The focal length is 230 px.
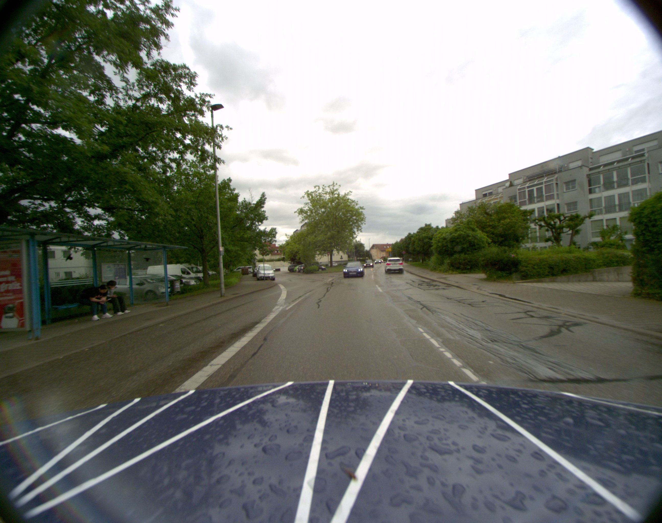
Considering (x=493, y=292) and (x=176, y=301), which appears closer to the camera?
(x=493, y=292)

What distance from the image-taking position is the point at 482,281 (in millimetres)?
13307

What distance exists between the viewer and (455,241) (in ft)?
63.5

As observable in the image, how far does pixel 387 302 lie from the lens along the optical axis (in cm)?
896

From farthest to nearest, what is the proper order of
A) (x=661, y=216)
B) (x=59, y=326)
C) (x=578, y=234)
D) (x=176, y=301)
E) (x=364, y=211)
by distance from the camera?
(x=364, y=211) > (x=578, y=234) > (x=176, y=301) > (x=59, y=326) > (x=661, y=216)

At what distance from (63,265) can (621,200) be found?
46330 mm

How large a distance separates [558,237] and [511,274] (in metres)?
22.7

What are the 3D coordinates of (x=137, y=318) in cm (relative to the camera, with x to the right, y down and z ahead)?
(-637, 176, 761)

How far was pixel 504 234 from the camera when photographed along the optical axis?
2354 cm

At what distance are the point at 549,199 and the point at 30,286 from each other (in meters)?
44.7

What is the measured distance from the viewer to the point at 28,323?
5.10 m

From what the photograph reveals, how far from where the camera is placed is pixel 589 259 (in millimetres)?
13039

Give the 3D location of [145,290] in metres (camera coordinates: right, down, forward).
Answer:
(-11.00, 1.54, 13.71)

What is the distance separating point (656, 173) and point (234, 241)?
4388cm

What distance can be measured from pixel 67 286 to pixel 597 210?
47.3 m

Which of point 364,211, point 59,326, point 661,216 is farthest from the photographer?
point 364,211

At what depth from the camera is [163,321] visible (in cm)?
676

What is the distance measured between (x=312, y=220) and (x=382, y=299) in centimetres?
3955

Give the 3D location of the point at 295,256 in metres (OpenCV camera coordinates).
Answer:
(-8.39, -1.72, 53.16)

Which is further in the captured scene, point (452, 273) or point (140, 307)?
point (452, 273)

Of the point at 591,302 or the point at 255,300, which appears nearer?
the point at 591,302

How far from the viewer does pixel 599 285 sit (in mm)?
11329

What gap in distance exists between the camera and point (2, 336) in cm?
506
